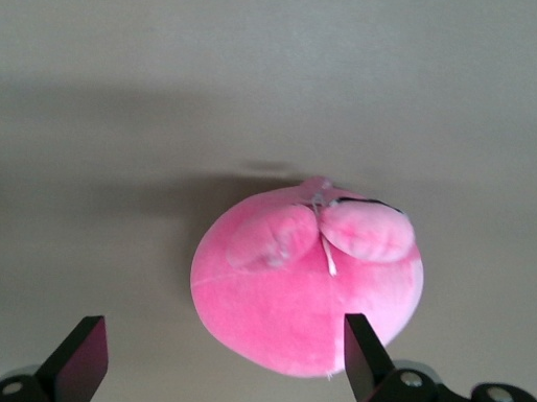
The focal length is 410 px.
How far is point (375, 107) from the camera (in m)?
0.373
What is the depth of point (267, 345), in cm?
27.9
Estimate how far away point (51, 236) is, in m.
0.383
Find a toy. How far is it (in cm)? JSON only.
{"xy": [302, 256], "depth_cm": 24.8}
